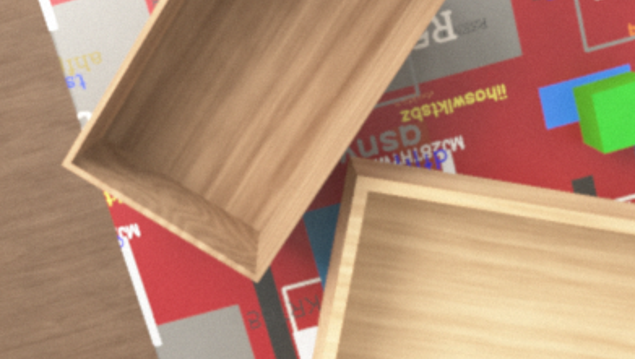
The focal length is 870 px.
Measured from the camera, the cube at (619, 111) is 47.3 cm away.
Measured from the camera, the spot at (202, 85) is 49.2 cm away.
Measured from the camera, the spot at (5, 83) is 140.7 cm away.
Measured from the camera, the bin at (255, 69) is 49.1 cm away.
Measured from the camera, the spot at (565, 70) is 50.1 cm away.
